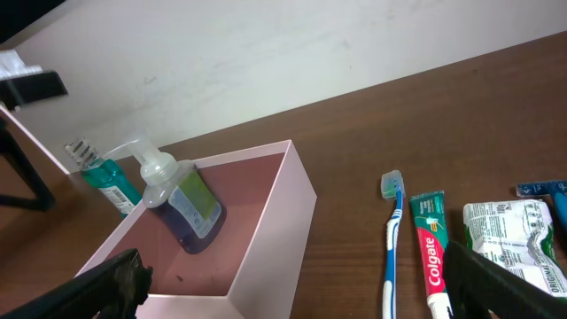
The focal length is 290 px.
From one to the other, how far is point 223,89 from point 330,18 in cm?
27.9

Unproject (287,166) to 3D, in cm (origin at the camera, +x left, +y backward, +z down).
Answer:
(-0.7, -31.0, 0.8)

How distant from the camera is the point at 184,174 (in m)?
0.356

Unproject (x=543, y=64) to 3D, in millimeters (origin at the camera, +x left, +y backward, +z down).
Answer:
(-387, -421, -139)

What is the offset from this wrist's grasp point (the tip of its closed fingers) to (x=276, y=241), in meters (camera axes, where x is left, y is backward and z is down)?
(0.003, -0.155, 0.037)

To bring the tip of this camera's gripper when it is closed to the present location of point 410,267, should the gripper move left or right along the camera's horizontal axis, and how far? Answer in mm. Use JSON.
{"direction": "right", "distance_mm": 114}

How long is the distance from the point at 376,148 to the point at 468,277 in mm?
352

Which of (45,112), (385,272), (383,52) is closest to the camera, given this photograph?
(385,272)

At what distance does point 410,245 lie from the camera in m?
0.269

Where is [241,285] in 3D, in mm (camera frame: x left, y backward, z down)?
(27, -193, 85)

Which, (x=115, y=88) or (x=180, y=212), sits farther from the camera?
(x=115, y=88)

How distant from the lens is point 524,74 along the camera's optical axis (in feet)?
1.375

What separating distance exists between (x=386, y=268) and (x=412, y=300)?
31 millimetres

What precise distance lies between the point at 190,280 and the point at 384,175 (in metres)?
0.266

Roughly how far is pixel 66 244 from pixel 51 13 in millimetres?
504

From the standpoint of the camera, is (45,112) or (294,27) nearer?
(294,27)

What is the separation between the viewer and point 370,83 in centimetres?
58.7

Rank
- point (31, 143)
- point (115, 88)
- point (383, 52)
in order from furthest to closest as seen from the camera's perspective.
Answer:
point (31, 143) → point (115, 88) → point (383, 52)

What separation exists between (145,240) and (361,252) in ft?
0.828

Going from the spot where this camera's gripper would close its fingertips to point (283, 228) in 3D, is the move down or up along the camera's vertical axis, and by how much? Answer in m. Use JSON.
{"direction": "down", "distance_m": 0.030}

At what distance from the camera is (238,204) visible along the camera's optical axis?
425mm

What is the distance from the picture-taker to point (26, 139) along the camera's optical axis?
0.882 meters

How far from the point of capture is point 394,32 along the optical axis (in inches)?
20.54

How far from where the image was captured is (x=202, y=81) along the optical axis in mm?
659

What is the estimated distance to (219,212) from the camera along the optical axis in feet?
1.321

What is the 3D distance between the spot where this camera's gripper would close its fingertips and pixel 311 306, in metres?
0.194

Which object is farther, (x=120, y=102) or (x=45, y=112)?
(x=45, y=112)
